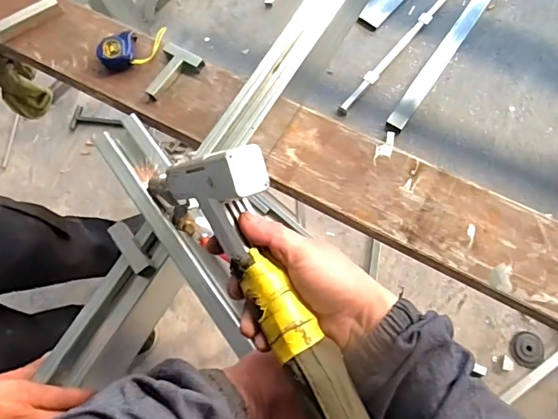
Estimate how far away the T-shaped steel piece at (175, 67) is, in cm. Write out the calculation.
Edges: (179, 46), (152, 100)
True size ≈ 11.0 cm
Size in pixels = sqrt((179 - 152)^2 + (100 - 46)^2) = 60 px
Focal length ≈ 450 px
Distance = focal length * true size / size in pixels = 450 * 11.0 / 60 = 82.5 cm
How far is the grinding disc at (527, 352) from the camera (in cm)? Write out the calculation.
Edges: (527, 330), (527, 368)
True size ≈ 10.6 cm
Size in pixels = 368 - 330 = 38 px
Distance = focal length * true size / size in pixels = 450 * 10.6 / 38 = 125.5 cm
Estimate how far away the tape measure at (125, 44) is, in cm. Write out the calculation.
Edges: (96, 52), (166, 30)
True size ≈ 14.0 cm
Size in pixels = sqrt((166 - 96)^2 + (52 - 30)^2) = 73 px
Distance = focal length * true size / size in pixels = 450 * 14.0 / 73 = 86.3 cm
